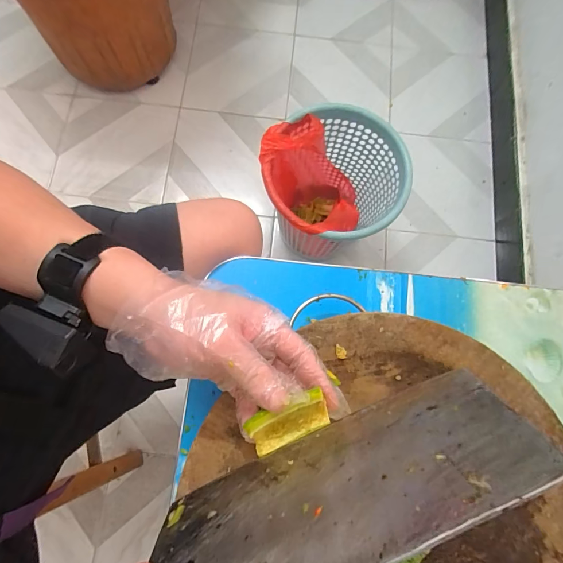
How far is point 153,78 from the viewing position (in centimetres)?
94.7

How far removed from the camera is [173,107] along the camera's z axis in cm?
96.6

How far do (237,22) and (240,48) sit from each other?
0.093 m

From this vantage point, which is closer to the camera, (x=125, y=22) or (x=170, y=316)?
(x=170, y=316)

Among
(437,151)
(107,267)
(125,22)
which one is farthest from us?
(437,151)

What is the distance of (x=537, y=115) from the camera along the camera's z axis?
822 millimetres

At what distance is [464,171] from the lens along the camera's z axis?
948mm

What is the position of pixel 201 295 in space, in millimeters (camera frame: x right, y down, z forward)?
(-55, 9, 232)

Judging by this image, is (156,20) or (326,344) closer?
(326,344)

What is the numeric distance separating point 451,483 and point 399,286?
24.8cm

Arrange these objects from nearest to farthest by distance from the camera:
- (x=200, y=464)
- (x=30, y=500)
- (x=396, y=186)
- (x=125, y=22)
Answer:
(x=200, y=464), (x=30, y=500), (x=396, y=186), (x=125, y=22)

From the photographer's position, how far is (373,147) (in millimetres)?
697

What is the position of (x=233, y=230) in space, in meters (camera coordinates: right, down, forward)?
(-0.053, -0.056, 0.369)

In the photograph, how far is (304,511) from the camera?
16.7 centimetres

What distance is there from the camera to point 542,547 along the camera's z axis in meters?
0.273

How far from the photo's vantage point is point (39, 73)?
984 millimetres

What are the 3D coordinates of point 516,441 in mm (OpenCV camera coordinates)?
(102, 70, 148)

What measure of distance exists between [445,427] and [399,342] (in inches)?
5.39

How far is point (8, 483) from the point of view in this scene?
11.98 inches

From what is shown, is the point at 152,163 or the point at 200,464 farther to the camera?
the point at 152,163

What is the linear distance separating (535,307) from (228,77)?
40.23 inches

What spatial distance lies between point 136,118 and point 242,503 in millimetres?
1034

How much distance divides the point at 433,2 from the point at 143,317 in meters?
1.458
